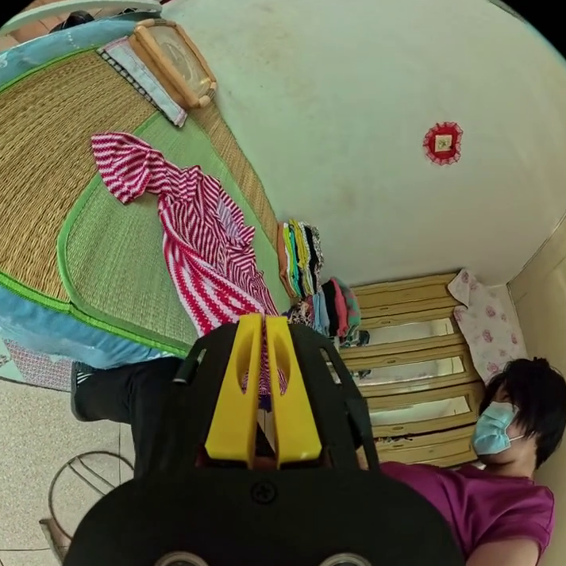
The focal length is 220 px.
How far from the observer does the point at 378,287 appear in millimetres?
2447

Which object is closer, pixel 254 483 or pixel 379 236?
pixel 254 483

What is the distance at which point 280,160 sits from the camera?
4.008 ft

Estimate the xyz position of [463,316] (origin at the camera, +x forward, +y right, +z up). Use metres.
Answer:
(1.937, 1.949, -0.260)

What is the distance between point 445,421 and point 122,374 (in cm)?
254.1

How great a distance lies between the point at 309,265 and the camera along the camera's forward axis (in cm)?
136.4

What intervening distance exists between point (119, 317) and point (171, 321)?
0.127 m

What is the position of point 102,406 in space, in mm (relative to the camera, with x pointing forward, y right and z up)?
(410, -494, -315)

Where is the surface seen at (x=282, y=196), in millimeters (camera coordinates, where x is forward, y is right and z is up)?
(1458, 0, 583)

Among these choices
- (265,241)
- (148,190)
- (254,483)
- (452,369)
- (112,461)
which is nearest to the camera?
(254,483)

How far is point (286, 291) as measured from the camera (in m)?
1.527

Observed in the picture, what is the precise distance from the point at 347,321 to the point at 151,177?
1.799 meters

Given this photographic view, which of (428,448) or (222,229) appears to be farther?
(428,448)

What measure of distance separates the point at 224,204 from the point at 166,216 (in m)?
0.349

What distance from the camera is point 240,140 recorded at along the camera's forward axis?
1.091 meters

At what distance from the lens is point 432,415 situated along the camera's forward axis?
166.2 centimetres

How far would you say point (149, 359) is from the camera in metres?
0.403

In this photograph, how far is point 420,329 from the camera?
6.967 ft

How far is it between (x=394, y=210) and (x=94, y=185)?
1.761 meters

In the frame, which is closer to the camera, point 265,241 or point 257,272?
point 257,272

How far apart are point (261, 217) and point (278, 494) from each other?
1.311 m

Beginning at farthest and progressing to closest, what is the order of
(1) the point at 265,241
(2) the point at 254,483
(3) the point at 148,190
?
1. (1) the point at 265,241
2. (3) the point at 148,190
3. (2) the point at 254,483

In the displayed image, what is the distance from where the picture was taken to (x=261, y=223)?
125.1 cm
